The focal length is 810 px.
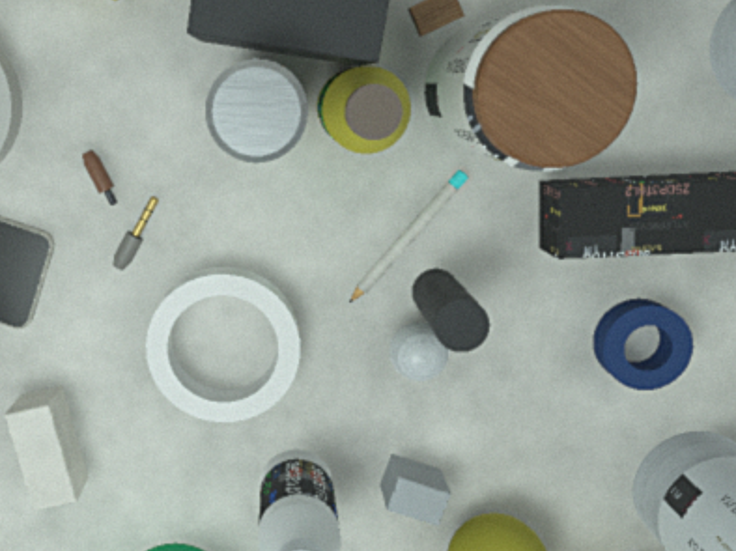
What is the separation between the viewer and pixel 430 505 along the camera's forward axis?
57.3 cm

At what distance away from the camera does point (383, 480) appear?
1.964ft

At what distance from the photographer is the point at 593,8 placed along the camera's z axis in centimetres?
54.5

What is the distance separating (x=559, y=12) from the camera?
1.337 feet

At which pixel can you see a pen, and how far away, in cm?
(410, 234), 55.7 cm

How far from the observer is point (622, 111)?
423 mm

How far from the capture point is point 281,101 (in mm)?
404
